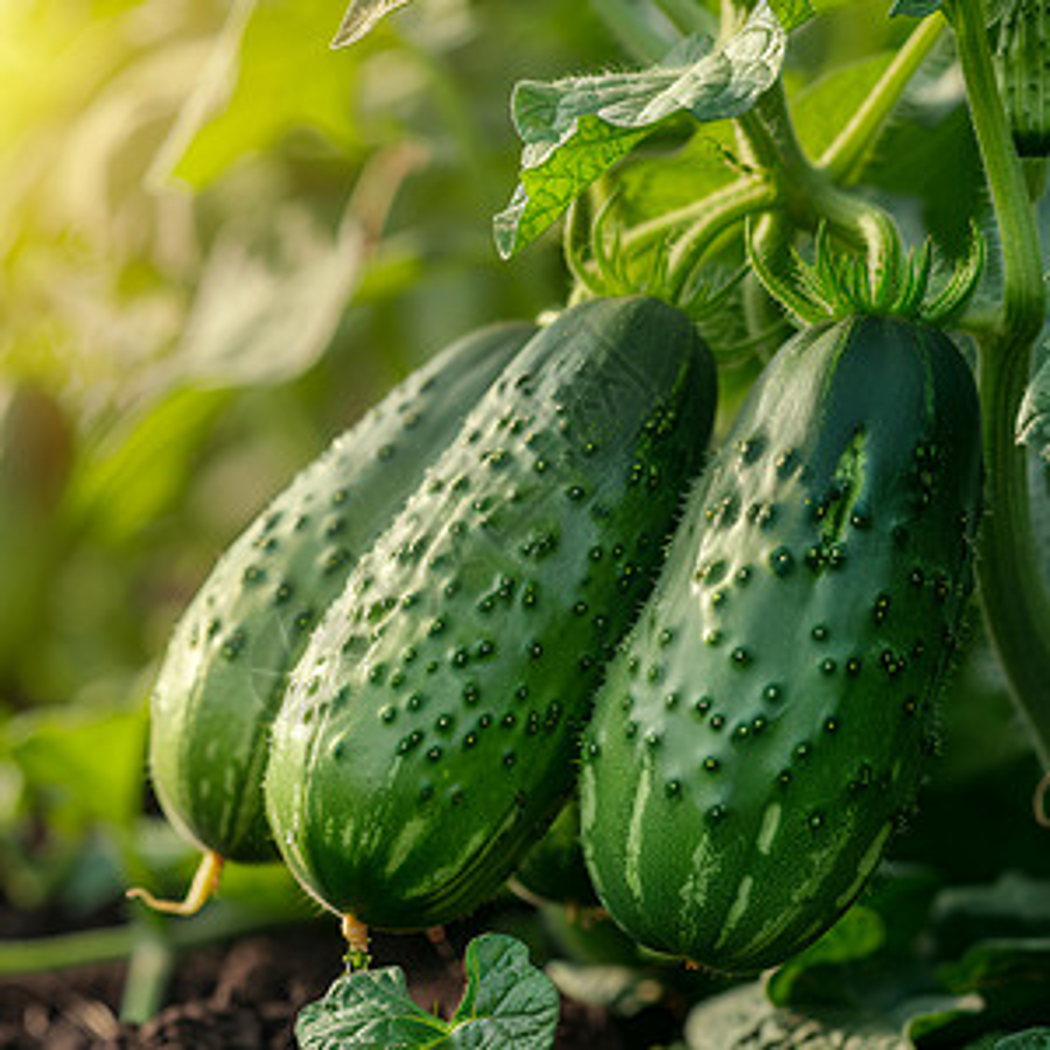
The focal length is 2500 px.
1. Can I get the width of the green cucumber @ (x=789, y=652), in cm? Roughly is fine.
around 5 cm
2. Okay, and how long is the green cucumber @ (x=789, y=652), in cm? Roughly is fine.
around 11 cm
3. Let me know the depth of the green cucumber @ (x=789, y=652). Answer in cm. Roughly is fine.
around 40 cm
